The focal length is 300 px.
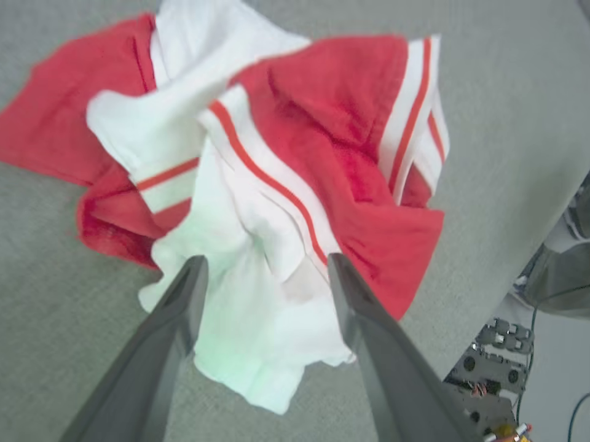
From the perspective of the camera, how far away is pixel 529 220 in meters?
0.296

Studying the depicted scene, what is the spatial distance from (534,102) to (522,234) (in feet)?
0.457

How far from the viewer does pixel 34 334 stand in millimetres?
138

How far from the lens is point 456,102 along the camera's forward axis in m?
0.258

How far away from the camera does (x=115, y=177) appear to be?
0.143 m

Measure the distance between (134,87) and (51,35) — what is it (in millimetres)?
69

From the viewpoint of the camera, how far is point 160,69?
0.506ft

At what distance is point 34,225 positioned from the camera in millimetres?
142

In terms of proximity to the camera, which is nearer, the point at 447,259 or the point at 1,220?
the point at 1,220

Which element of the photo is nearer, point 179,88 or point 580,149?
point 179,88

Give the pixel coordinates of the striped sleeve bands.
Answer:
[409, 104]

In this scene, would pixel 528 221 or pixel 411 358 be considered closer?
pixel 411 358

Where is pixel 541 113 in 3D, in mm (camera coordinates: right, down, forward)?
(254, -111, 316)

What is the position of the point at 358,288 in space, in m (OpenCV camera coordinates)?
(0.018, 0.019, 0.088)

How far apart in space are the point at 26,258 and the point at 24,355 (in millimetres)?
48

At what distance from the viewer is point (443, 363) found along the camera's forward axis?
24.5 cm

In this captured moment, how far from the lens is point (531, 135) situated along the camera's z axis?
30.5 cm

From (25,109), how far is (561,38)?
527 mm
